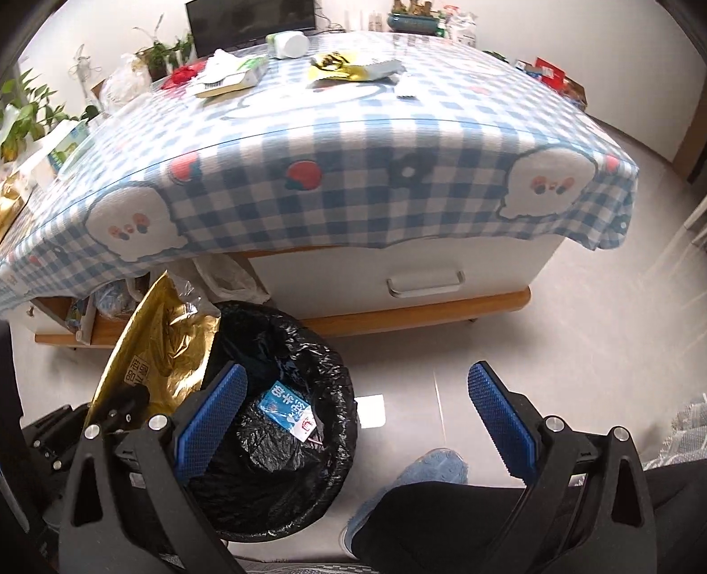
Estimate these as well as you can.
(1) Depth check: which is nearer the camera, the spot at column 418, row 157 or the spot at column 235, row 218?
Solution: the spot at column 418, row 157
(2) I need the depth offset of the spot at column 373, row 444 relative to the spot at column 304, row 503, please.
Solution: 22.6 cm
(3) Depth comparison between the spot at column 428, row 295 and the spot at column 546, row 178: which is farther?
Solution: the spot at column 428, row 295
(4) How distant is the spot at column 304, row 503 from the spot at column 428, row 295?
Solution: 30.1 cm
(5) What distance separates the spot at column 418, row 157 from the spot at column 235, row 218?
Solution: 12.9 cm
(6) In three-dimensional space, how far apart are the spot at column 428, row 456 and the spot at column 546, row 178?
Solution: 46.1 cm
